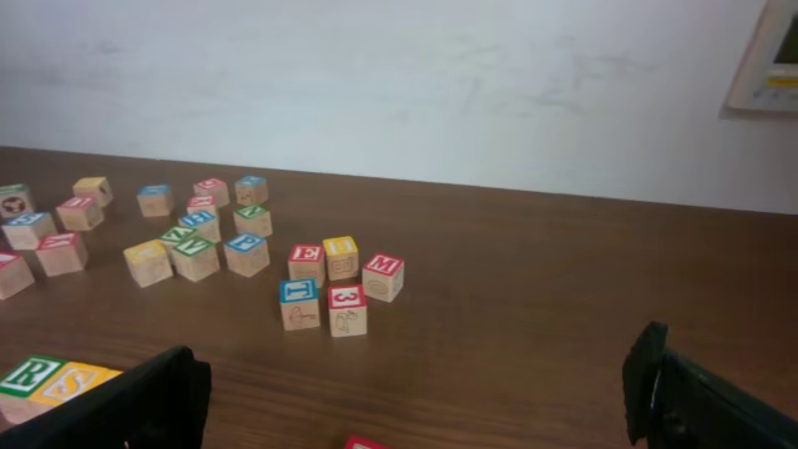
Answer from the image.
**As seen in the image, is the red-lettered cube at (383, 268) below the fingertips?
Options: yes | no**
no

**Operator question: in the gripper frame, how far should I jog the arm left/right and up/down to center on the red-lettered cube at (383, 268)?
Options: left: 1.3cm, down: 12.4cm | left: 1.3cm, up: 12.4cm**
left: 1.3cm, down: 12.4cm

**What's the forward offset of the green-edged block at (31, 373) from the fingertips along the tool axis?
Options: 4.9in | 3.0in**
4.9in

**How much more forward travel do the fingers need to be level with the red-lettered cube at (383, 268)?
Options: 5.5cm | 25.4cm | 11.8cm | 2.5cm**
25.4cm

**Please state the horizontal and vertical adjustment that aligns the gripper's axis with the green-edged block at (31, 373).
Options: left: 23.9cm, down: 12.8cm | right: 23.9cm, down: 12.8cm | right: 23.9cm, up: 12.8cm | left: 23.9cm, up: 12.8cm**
left: 23.9cm, down: 12.8cm

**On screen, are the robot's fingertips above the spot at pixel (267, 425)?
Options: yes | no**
yes

